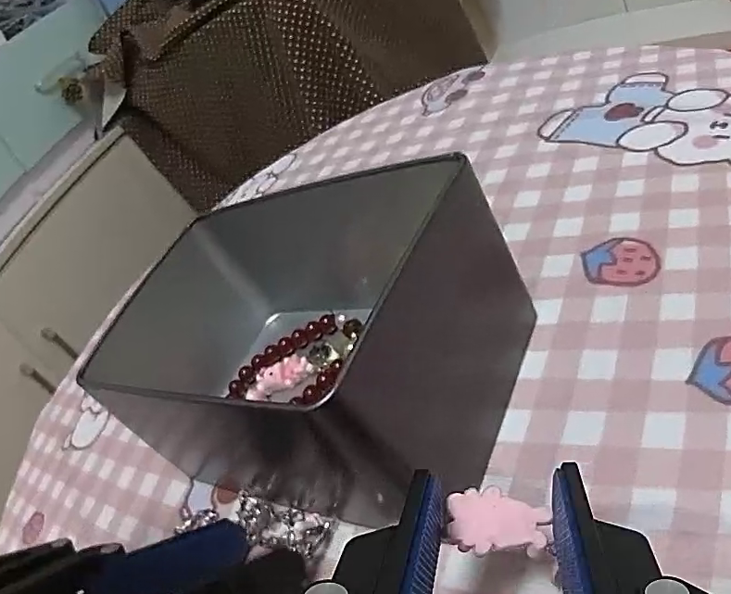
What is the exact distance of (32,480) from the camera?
32.8cm

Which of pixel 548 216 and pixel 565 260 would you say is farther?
pixel 548 216

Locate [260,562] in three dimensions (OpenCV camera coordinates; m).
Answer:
(-0.034, 0.076, 0.156)

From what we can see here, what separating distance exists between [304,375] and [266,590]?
101 millimetres

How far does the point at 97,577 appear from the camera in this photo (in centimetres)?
15.2

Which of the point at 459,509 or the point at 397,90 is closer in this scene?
the point at 459,509

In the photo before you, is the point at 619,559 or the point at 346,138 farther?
the point at 346,138

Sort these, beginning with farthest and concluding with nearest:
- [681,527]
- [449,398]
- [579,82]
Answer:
[579,82], [449,398], [681,527]

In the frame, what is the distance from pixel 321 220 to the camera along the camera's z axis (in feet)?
0.725

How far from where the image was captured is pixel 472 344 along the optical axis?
16.2cm

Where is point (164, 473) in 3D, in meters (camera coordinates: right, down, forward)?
(-0.099, 0.080, 0.253)

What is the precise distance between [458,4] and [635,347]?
3.657 ft

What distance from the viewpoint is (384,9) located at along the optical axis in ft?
2.929

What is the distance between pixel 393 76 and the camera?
2.891 ft

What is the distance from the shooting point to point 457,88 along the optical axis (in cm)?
40.2

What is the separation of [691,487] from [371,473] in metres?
0.083

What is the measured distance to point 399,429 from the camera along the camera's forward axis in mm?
133

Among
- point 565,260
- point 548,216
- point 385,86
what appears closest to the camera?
point 565,260

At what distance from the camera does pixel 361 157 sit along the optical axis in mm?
392

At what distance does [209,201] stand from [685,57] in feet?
3.201

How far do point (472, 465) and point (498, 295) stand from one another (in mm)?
54

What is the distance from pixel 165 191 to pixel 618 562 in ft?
3.723

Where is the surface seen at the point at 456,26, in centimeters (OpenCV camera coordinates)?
(16.0, -55.6, 107.2)
